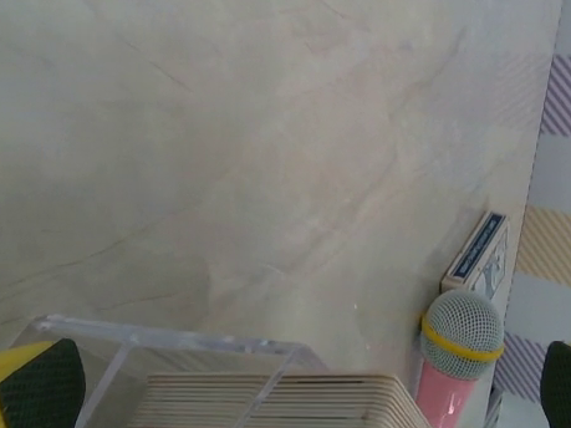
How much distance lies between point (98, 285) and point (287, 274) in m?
0.082

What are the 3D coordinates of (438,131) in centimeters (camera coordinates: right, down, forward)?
(8.9, -4.8, 27.7)

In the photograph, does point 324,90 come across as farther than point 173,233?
Yes

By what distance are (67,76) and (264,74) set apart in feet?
0.212

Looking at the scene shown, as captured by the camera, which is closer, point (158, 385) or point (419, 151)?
point (158, 385)

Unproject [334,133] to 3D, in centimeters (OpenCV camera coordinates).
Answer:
(2.0, -3.3, 19.6)

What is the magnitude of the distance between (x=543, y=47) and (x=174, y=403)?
435 millimetres

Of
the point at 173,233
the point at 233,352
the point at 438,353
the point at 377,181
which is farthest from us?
the point at 438,353

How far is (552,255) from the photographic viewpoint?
57.7 centimetres

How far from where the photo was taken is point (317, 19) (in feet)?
0.556

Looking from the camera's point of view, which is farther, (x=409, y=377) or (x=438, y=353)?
(x=409, y=377)

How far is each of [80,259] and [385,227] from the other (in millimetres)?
164

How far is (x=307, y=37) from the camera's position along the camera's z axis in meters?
0.168

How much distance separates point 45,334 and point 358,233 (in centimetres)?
14.6

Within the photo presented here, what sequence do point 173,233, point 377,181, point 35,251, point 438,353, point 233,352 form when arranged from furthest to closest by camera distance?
point 438,353 → point 377,181 → point 233,352 → point 173,233 → point 35,251

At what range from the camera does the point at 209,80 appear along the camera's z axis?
0.139m

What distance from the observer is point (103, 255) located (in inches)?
5.05

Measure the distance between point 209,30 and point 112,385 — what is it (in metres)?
0.102

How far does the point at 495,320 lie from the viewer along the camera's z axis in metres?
0.304

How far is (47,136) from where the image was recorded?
0.109 m

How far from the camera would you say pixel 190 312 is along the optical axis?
0.519 ft

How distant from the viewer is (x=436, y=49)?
9.83 inches

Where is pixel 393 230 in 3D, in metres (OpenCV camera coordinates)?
(0.058, 0.009, 0.261)
